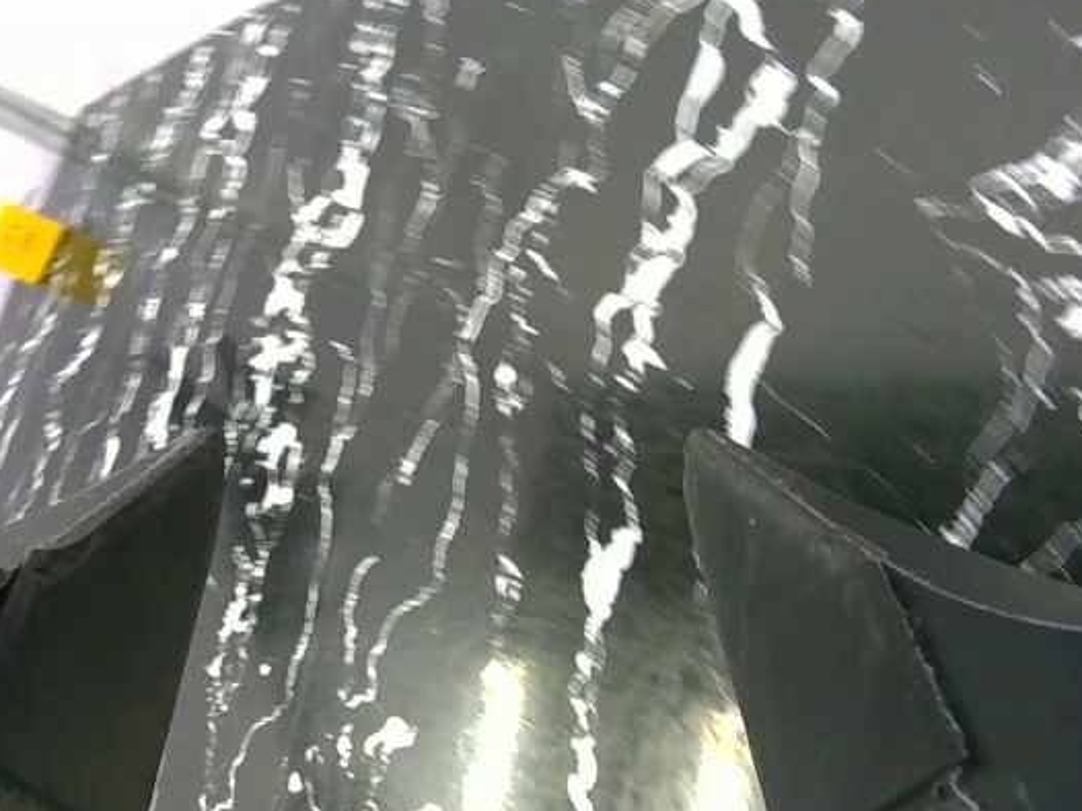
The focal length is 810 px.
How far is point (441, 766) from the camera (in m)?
0.261
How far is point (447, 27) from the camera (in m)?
0.411
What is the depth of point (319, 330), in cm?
39.4
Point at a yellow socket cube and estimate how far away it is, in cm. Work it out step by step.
Location: (11, 239)
Opposite edges: (1, 270), (26, 211)
Size in pixels = √((26 − 1)² + (270 − 211)²) = 64 px
Actual size ≈ 5.6 cm
Distance from the camera = focal length × actual size / size in pixels = 810 × 5.6 / 64 = 70.9 cm
